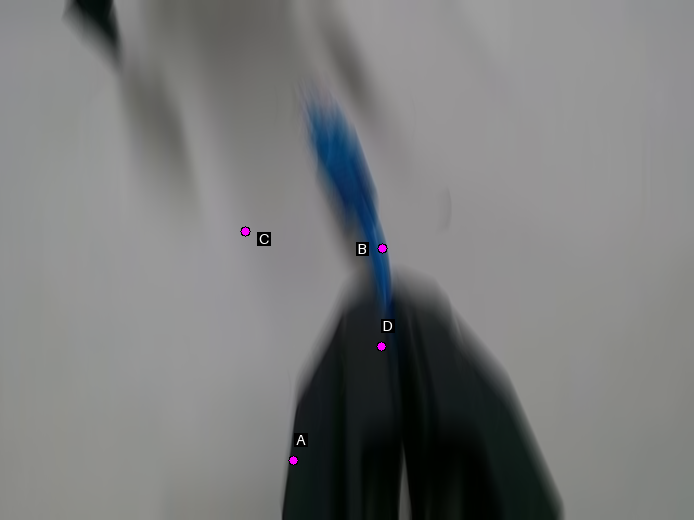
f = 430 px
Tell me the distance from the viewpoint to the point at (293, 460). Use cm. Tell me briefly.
The camera is 5.9 cm from the point at (293, 460).
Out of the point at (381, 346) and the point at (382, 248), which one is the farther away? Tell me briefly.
Farther: the point at (382, 248)
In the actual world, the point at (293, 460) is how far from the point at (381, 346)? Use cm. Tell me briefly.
The distance is about 2.2 cm.
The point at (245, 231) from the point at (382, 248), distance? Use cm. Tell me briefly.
Approximately 6.1 cm.
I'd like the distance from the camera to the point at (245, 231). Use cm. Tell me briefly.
Estimated at 15.2 cm.
